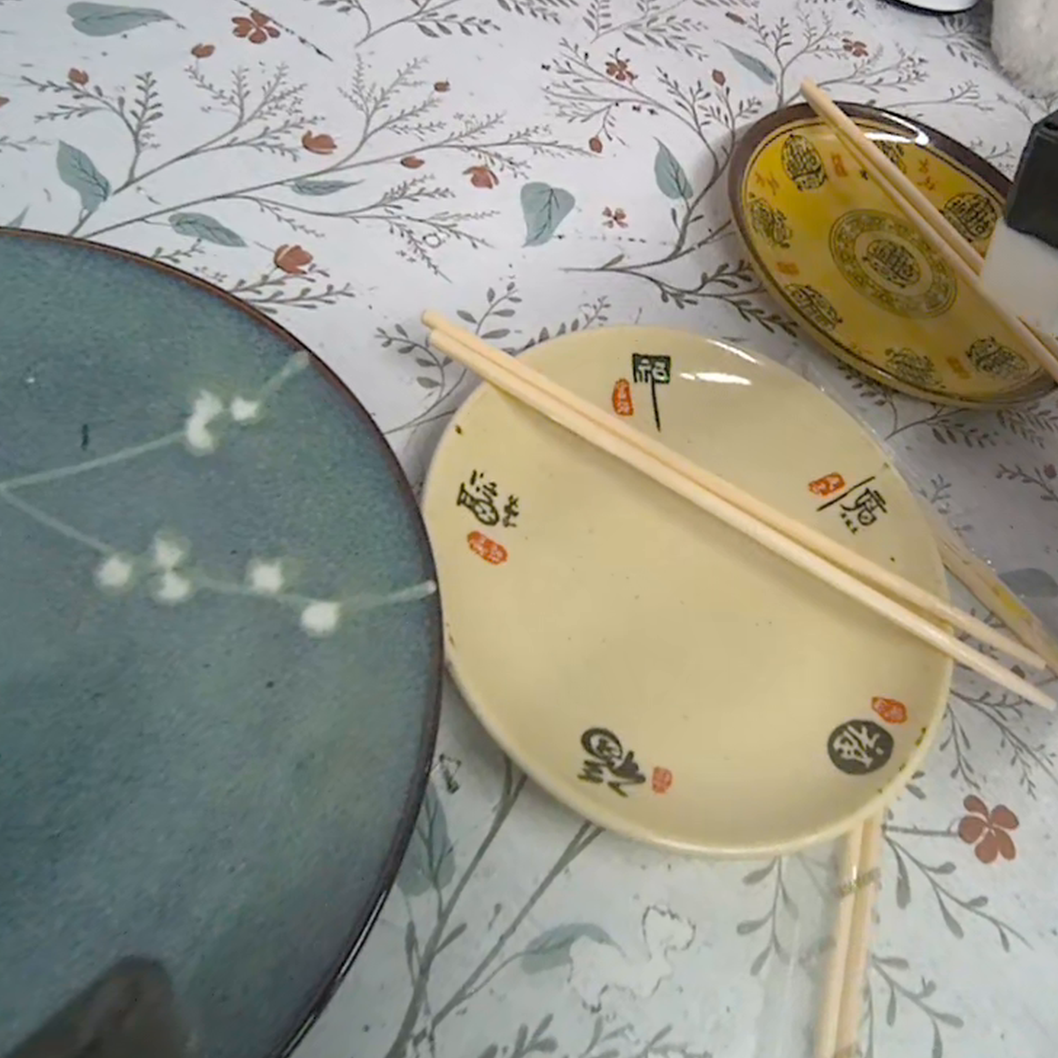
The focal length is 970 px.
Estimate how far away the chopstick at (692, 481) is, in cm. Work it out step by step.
Actual size ≈ 16.6 cm
Edges: (429, 330), (952, 630)
Apparent size = √((952 − 429)² + (630 − 330)²) = 603 px
Distance from the camera = focal length × actual size / apparent size = 970 × 16.6 / 603 = 26.7 cm
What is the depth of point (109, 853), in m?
0.191
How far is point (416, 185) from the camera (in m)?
0.332
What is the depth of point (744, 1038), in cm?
21.2
